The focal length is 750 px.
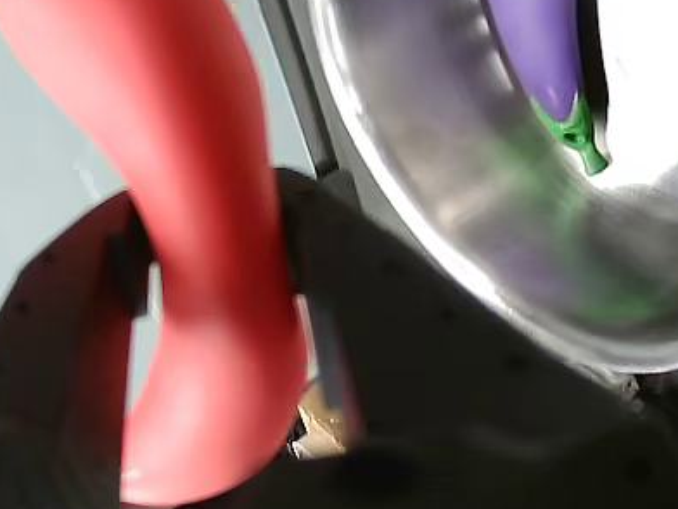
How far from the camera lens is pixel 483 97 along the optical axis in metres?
0.35

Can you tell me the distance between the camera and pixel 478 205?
34.3 centimetres

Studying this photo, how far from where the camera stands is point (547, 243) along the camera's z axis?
0.33 meters

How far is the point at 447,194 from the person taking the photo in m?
0.34

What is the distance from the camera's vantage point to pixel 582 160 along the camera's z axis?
0.35 m

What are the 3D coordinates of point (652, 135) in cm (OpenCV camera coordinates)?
(14.5, -5.4, 31.4)

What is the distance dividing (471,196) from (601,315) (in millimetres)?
87

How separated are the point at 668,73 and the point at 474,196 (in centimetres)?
11.0

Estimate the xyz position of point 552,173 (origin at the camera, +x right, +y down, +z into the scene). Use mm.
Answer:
(105, -39, 355)

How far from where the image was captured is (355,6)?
12.02 inches

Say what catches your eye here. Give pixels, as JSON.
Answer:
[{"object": "red chilli", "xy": [144, 96]}]

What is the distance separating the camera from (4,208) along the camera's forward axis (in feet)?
1.53

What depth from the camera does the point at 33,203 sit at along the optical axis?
47.9cm
